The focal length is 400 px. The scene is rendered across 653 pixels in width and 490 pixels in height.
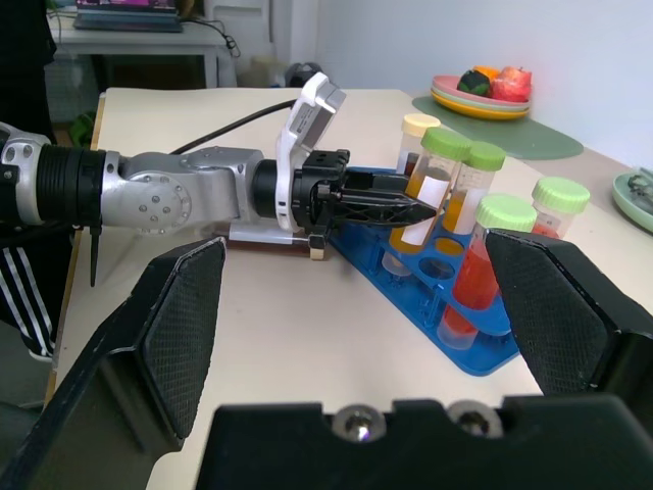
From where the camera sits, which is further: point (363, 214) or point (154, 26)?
point (154, 26)

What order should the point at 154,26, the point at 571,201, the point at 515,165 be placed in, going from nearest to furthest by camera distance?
the point at 571,201 < the point at 515,165 < the point at 154,26

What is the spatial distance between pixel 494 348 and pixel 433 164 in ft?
0.473

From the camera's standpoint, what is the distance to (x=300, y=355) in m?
0.290

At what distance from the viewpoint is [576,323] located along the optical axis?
0.069 m

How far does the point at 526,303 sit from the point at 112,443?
0.081m

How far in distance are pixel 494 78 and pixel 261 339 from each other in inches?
30.08

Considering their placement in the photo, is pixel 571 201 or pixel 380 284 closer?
pixel 571 201

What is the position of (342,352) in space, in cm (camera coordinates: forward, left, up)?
(29.6, -1.6, -8.0)

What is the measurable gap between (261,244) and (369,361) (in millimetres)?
159

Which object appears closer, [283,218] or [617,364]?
[617,364]

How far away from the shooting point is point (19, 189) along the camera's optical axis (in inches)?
10.11

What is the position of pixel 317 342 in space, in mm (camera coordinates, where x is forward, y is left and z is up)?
(302, 2, -73)

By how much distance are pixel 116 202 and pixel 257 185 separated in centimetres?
10.0

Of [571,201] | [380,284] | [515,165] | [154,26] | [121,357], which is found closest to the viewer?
[121,357]

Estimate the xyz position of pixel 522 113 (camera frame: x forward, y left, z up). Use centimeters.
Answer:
(78.1, -39.9, 25.8)

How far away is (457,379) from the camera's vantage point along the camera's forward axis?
0.934 ft

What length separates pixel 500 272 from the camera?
0.095 metres

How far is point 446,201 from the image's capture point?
0.374 m

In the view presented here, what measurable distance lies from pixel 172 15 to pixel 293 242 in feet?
3.938

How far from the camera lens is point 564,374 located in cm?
7.2

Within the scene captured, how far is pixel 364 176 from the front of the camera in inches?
12.95

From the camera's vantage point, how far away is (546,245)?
0.080 metres
